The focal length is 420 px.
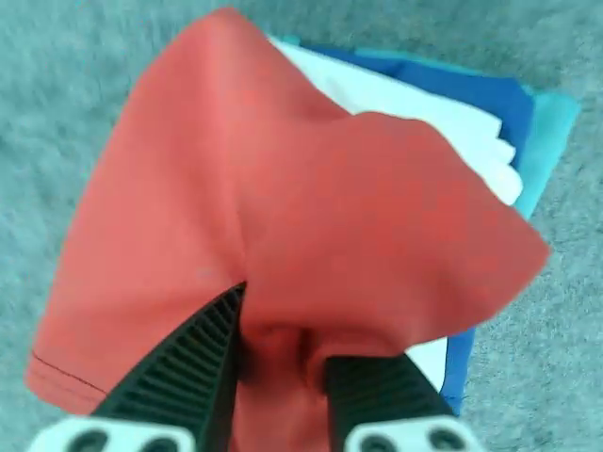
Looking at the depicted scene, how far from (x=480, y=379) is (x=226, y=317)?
201 mm

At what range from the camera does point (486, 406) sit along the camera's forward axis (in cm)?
26.1

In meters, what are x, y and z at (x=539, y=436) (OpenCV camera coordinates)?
(0.145, 0.133, 0.269)

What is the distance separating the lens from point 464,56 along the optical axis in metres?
0.21

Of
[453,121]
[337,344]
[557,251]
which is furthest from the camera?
[557,251]

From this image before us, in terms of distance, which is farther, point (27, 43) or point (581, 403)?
point (581, 403)

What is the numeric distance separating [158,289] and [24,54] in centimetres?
14.0

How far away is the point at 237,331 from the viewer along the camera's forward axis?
11.4 cm

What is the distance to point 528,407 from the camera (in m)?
0.26

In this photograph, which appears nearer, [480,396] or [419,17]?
[419,17]

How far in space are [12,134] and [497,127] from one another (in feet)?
0.73

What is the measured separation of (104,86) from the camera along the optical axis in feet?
0.66

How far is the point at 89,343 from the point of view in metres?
0.14

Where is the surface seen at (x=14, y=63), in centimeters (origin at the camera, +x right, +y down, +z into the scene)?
(-13.8, -7.6, 19.6)

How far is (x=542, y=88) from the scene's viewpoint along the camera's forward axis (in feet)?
0.73

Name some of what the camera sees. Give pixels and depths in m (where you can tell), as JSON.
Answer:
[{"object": "teal shirt", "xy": [556, 123], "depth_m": 0.190}, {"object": "blue shirt", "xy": [476, 89], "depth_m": 0.184}, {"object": "white shirt", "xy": [424, 113]}]

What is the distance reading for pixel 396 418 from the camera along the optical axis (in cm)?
8.1

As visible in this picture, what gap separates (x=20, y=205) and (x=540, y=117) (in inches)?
9.79
